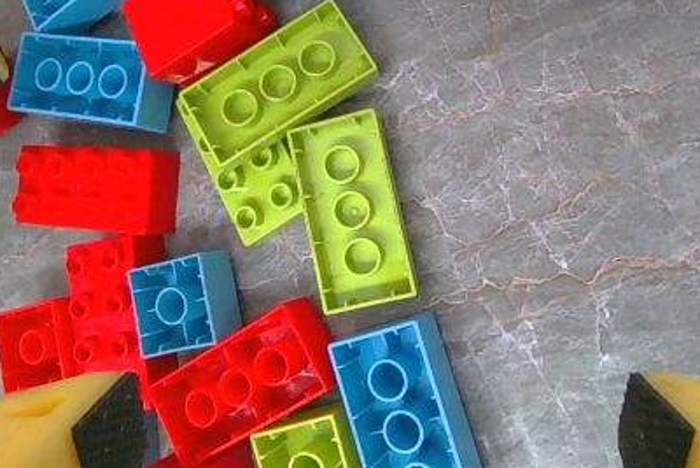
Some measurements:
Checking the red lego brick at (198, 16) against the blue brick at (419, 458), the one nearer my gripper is the blue brick.
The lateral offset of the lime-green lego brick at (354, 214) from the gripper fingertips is 9 millimeters to the left.
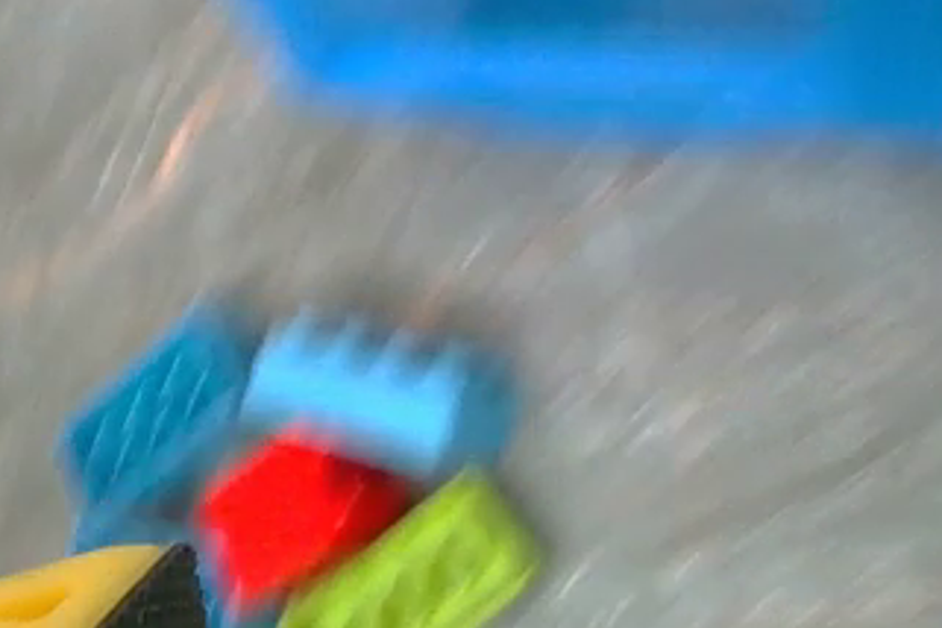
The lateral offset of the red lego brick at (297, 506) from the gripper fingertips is 76 millimeters to the left.
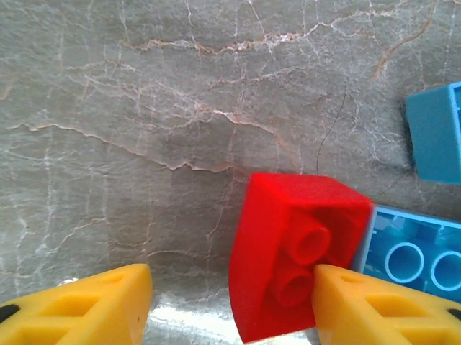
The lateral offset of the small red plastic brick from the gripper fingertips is 19 millimeters to the right.
